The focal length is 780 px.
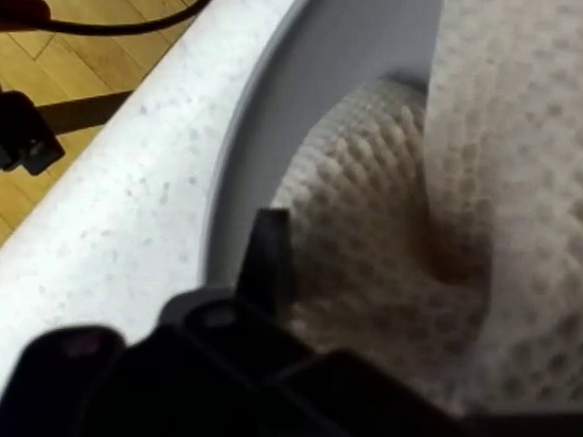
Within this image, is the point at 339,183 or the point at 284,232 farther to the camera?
the point at 339,183

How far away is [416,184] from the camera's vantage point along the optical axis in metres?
0.167

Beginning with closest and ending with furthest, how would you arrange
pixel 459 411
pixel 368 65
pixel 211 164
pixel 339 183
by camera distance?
pixel 459 411 → pixel 339 183 → pixel 368 65 → pixel 211 164

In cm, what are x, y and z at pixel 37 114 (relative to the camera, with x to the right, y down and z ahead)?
(-13.4, -5.6, 42.7)

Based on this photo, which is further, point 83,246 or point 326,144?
point 83,246

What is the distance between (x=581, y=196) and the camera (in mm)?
130

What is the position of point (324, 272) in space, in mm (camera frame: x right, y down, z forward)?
(7, 11, 156)

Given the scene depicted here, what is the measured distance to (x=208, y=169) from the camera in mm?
227

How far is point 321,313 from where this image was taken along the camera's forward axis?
15.3cm

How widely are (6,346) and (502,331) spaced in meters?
0.170

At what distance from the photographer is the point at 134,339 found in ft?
0.788

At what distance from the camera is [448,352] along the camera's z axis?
146mm

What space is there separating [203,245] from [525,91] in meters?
0.111

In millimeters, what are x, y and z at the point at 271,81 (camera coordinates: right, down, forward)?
(-5, -37, 210)

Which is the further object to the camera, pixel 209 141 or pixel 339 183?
pixel 209 141

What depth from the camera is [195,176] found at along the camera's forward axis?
228mm

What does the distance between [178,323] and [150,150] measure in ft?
0.398

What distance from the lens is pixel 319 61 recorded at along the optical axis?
0.679ft

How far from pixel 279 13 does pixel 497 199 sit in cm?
9.6

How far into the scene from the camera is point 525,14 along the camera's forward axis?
5.32 inches

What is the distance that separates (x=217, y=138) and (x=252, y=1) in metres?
0.040

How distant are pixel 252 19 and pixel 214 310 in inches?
4.70

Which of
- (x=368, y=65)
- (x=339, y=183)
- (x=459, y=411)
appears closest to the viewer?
(x=459, y=411)
